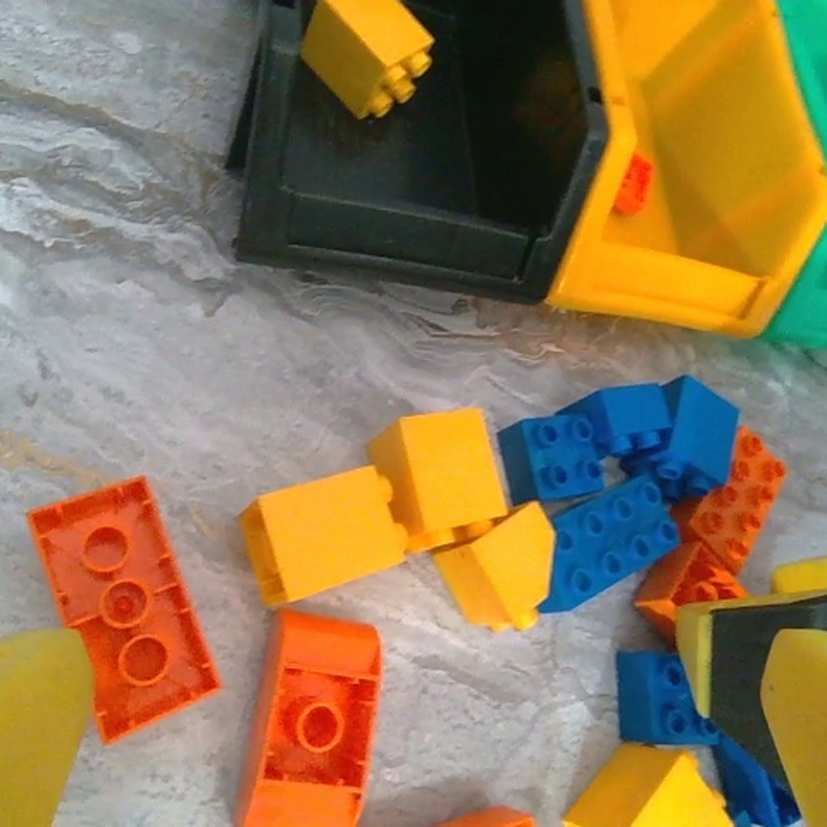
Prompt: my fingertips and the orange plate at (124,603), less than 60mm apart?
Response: No

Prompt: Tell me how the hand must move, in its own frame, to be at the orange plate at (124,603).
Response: 83mm to the left, 55mm down, 75mm forward

